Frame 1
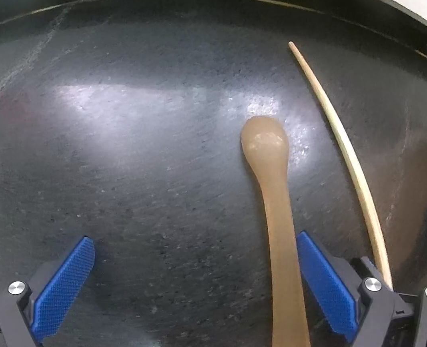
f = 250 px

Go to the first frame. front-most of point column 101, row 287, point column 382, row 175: Point column 101, row 287.
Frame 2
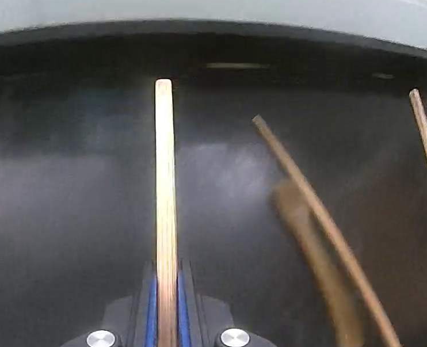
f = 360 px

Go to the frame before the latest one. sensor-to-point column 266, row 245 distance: 0.114 metres.
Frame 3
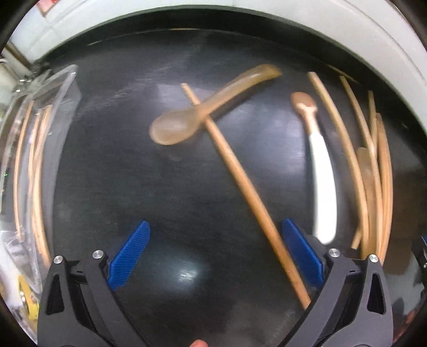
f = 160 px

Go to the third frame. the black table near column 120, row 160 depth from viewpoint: 0.126 metres.
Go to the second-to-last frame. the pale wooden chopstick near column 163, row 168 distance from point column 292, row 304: 0.165 metres.
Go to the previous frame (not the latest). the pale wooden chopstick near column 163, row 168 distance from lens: 0.128 metres.
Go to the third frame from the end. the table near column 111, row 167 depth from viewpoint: 0.122 metres.
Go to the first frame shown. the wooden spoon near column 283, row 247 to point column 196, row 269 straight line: 0.041 metres.
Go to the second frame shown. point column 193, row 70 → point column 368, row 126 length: 0.188 metres.
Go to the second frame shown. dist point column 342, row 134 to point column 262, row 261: 0.158 metres.
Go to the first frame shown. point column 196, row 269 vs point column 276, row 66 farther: Point column 276, row 66.
